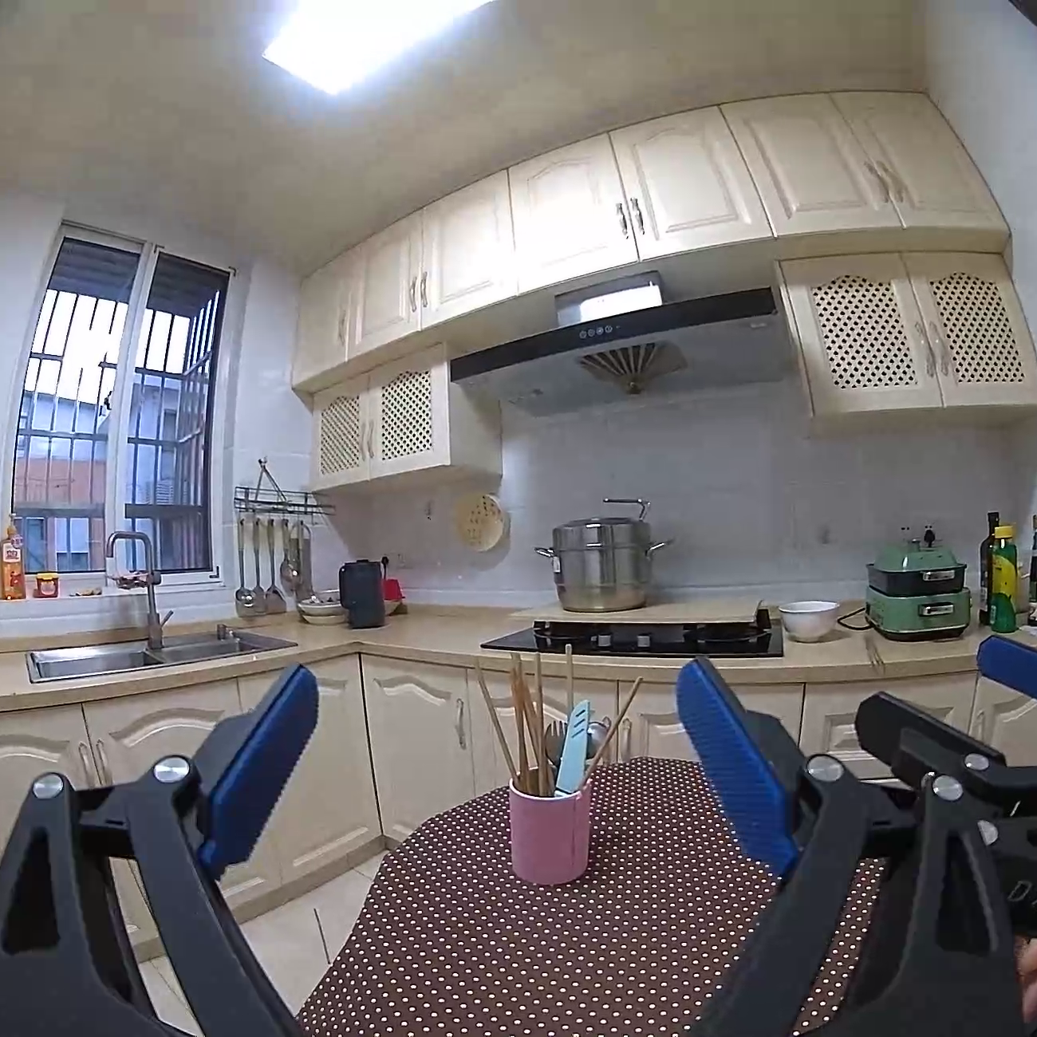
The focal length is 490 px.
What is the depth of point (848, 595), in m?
1.175
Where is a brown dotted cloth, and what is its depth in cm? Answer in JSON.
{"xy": [453, 948], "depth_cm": 30.3}
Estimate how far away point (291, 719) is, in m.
0.102
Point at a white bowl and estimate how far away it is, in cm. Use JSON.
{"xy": [808, 621], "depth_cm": 93.3}
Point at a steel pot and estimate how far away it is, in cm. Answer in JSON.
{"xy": [600, 556], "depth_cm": 125.1}
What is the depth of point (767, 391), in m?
1.307
